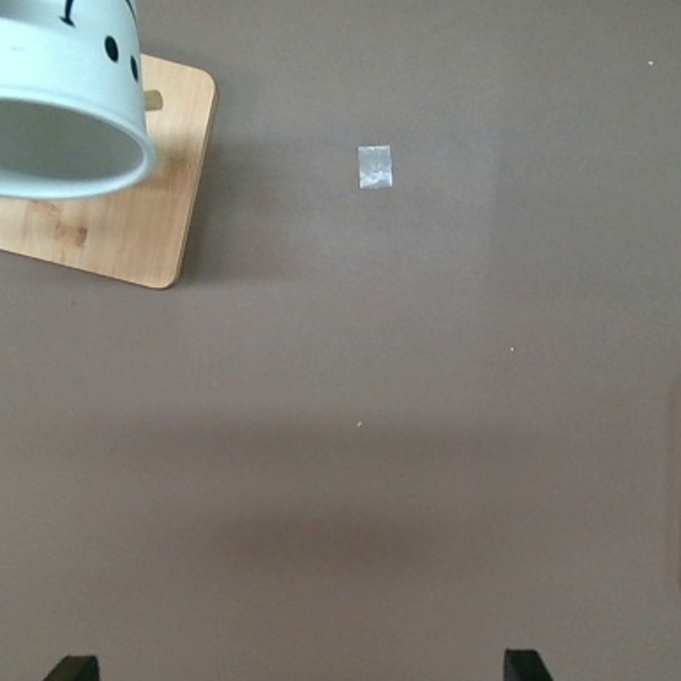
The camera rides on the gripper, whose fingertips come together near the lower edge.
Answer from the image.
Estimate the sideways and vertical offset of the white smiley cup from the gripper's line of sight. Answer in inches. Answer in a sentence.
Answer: Before approaching the white smiley cup, the arm must first move 3.9 in left and 6.3 in up.
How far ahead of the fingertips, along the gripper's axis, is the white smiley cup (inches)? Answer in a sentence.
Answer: The fingertips would draw even with the white smiley cup after a forward move of 2.7 in.
